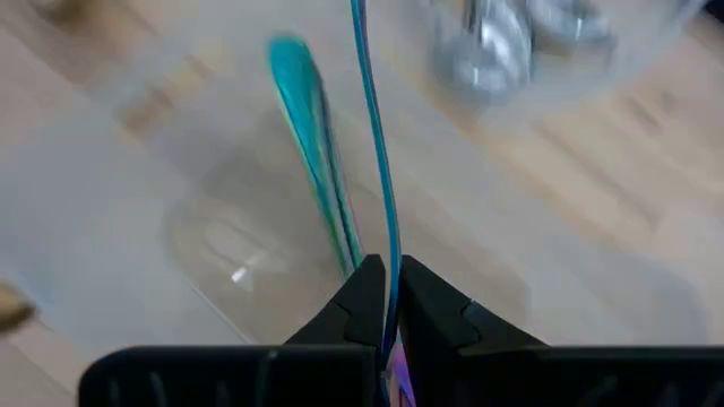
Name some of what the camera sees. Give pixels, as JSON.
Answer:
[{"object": "clear tub", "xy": [226, 244]}]

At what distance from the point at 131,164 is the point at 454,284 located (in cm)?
18.1

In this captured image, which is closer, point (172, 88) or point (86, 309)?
point (86, 309)

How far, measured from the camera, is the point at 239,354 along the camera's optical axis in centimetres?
3.5

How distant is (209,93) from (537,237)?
0.645ft

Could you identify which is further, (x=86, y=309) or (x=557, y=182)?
(x=557, y=182)

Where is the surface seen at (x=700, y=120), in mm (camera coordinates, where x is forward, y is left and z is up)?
(217, -204, 52)

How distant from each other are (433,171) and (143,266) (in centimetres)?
15.9

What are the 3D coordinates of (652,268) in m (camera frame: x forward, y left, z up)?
(0.200, -0.161, -0.034)

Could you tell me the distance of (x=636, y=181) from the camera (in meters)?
0.21

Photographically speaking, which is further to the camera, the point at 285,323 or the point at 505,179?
the point at 505,179

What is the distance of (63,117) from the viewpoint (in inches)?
7.69

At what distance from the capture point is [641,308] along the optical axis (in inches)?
7.70

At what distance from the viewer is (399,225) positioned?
0.641ft

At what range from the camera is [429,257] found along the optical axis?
0.634 feet

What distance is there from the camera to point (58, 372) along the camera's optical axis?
173 millimetres

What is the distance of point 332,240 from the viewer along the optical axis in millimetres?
190

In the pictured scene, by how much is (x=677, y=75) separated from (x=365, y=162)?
19.9 cm
